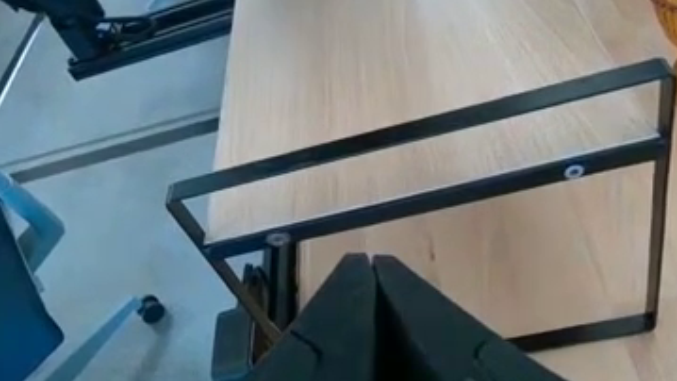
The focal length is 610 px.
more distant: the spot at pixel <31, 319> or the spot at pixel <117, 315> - The spot at pixel <117, 315>
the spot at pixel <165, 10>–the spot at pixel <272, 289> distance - 0.46 m
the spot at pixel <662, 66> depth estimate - 0.22 m
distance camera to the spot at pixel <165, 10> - 0.74 m
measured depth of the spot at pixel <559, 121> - 0.26 m
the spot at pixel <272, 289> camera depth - 0.43 m
